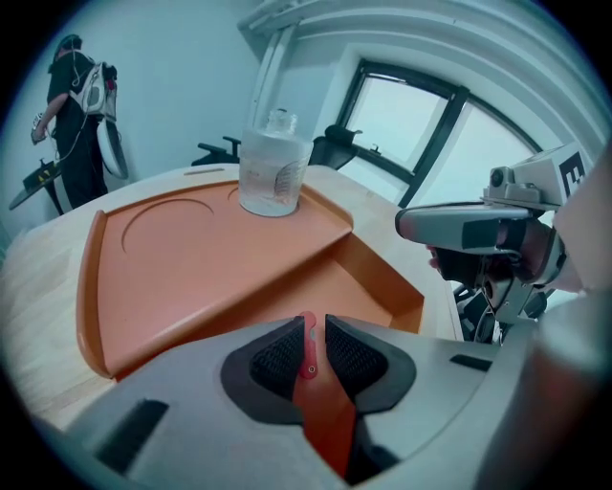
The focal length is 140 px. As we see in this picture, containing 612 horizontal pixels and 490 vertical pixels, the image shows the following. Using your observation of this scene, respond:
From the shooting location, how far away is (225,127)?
1.259 metres

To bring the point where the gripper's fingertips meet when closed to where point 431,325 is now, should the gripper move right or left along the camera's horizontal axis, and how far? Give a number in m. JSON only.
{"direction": "right", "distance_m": 0.203}

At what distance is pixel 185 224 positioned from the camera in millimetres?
94

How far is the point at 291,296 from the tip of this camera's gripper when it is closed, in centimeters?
5.3

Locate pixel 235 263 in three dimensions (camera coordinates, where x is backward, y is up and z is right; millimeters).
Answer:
(-88, -12, -48)

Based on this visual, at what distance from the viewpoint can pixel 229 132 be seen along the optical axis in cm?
133.1

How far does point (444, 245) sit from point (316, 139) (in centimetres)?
133.2

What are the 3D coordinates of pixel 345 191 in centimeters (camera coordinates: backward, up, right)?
(-52.5, 20.4, 13.8)

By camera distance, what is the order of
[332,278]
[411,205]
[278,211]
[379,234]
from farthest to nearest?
[411,205], [379,234], [332,278], [278,211]

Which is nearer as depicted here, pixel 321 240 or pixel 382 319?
pixel 321 240

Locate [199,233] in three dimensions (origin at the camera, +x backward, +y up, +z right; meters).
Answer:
(-0.094, 0.009, -0.083)

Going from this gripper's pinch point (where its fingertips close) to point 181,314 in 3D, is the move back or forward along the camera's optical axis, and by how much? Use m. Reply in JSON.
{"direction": "back", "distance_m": 0.056}

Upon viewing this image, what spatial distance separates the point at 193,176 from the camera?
28.8cm

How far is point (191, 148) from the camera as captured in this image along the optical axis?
1.145m

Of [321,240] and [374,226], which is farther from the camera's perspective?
[374,226]

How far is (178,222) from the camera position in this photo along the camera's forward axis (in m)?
0.092

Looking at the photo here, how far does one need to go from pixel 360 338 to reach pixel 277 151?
0.431 feet

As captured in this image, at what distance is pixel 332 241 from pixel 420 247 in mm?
417

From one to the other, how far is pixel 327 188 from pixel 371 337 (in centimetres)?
49.0

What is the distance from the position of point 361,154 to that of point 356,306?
1400 millimetres

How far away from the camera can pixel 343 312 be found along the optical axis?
159 mm

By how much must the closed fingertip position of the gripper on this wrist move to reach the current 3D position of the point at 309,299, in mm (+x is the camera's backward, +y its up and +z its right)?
(-50, -8, -8)

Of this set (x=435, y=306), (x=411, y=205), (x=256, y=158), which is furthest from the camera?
(x=411, y=205)

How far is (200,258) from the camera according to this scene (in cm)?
8.0

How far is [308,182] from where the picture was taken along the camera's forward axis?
465 mm

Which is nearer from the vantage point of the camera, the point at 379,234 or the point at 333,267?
the point at 333,267

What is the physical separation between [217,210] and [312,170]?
0.582 metres
